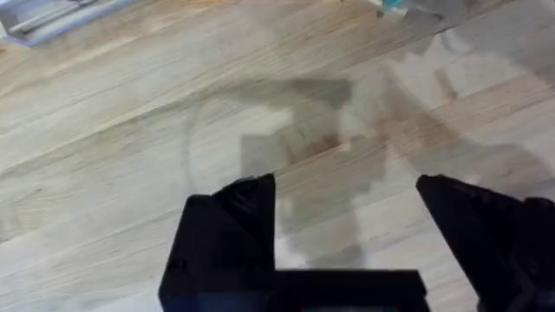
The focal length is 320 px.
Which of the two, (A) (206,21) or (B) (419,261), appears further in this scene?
(B) (419,261)

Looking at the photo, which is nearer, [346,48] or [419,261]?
[346,48]

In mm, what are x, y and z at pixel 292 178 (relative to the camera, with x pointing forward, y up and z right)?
(433, -27, 24)

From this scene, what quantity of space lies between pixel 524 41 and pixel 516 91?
0.210 feet

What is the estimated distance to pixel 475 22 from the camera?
40.7cm

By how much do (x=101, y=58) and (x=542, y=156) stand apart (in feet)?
1.985

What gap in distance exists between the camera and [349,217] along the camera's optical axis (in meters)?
0.438

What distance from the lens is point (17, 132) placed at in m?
0.432

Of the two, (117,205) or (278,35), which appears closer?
(278,35)

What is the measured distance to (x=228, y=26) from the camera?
41.3cm

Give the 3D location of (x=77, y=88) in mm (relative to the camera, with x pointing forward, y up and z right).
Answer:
(424, 95, -265)

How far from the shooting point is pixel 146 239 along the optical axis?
446mm

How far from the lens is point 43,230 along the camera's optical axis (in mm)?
446

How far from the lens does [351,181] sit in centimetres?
43.2

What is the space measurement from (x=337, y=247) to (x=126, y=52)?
0.390 metres

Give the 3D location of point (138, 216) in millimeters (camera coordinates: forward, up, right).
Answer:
(442, -80, -191)

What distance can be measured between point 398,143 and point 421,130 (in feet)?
0.115

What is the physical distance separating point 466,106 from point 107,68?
480 mm

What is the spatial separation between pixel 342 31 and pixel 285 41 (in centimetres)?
7.4

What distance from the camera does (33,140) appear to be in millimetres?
433

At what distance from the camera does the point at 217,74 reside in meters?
0.419
